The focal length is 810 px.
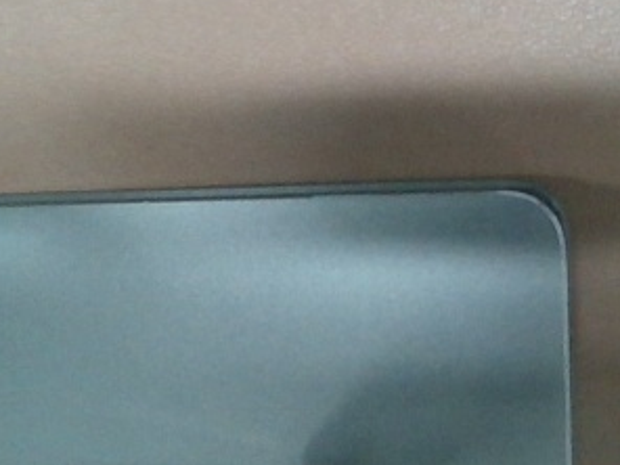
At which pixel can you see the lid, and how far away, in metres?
[118,346], 0.172 metres

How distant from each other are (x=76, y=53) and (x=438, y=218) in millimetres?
85

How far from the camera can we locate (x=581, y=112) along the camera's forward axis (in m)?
0.141

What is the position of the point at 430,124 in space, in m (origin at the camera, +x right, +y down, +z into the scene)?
(0.023, -0.020, 0.151)

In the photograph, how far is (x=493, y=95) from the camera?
14.6 centimetres

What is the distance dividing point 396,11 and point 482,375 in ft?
0.225

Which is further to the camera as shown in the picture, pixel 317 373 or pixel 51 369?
pixel 51 369

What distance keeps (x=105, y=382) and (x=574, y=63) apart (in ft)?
0.375

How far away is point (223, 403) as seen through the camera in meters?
0.166

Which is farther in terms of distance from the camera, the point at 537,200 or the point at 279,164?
the point at 279,164

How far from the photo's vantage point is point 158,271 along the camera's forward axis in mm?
165

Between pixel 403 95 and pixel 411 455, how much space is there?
0.069 metres

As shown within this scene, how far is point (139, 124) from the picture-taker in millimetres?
172

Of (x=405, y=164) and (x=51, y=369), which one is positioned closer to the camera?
(x=405, y=164)

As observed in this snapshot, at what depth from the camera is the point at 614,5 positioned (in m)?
0.135

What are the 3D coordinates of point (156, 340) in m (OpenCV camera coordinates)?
(-0.031, 0.022, 0.168)

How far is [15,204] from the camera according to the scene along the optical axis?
0.583ft

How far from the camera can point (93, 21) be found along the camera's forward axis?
0.557ft
